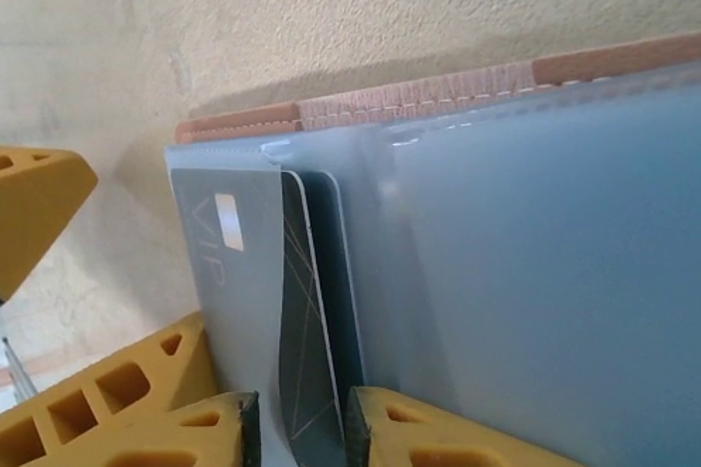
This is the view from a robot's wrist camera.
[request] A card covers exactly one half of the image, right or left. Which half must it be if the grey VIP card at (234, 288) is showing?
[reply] right
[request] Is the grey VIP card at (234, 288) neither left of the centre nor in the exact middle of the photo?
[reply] no
